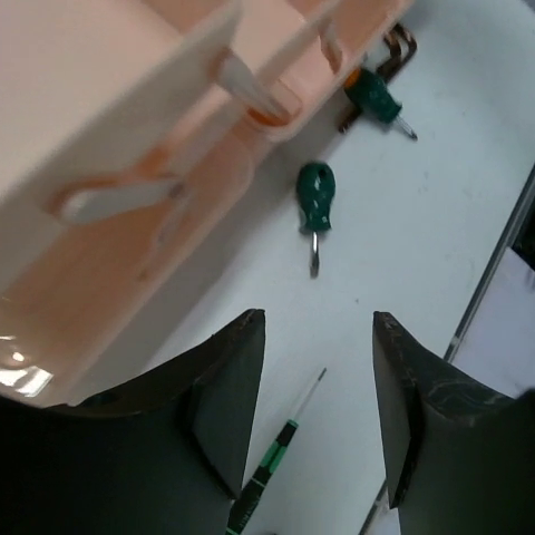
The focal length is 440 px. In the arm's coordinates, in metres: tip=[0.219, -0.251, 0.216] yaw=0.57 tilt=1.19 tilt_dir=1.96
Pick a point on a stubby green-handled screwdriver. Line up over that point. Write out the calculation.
Stubby green-handled screwdriver: pixel (314, 183)
Going straight down, the gripper lands at: (221, 359)
Gap right in the image ≈ 0.062 m
Gap up in the image ≈ 0.145 m
Image right, in the arm's axes = (cos(yaw), sin(yaw)) = (cos(0.57), sin(0.57)) = (0.842, 0.540)
Image up, in the arm's axes = (-sin(yaw), cos(yaw)) = (-0.540, 0.842)
Move = gap right · image right + gap up · image up = 0.062 · (0.842, 0.540) + 0.145 · (-0.540, 0.842) = (-0.026, 0.156) m
Target = tip + move = (0.219, -0.251) + (-0.026, 0.156) = (0.193, -0.095) m
Distance to move = √((-0.026)² + 0.156²) = 0.158 m
Lined up already (within 0.02 m)? 0.158 ≥ 0.02, so no
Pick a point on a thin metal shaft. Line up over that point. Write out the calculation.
Thin metal shaft: pixel (314, 234)
Going straight down, the gripper lands at: (221, 359)
Gap right in the image ≈ 0.072 m
Gap up in the image ≈ 0.109 m
Image right, in the arm's axes = (cos(yaw), sin(yaw)) = (cos(0.57), sin(0.57)) = (0.842, 0.540)
Image up, in the arm's axes = (-sin(yaw), cos(yaw)) = (-0.540, 0.842)
Move = gap right · image right + gap up · image up = 0.072 · (0.842, 0.540) + 0.109 · (-0.540, 0.842) = (0.002, 0.131) m
Target = tip + move = (0.219, -0.251) + (0.002, 0.131) = (0.221, -0.120) m
Distance to move = √(0.002² + 0.131²) = 0.131 m
Lined up already (within 0.02 m)? 0.131 ≥ 0.02, so no
